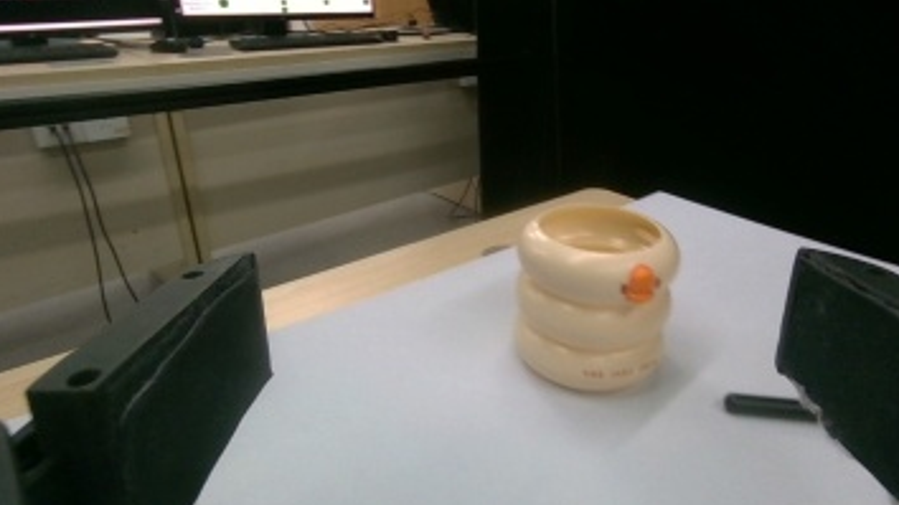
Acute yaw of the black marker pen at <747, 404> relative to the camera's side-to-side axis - 11°
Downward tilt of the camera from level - 27°
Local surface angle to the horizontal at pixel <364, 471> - 0°
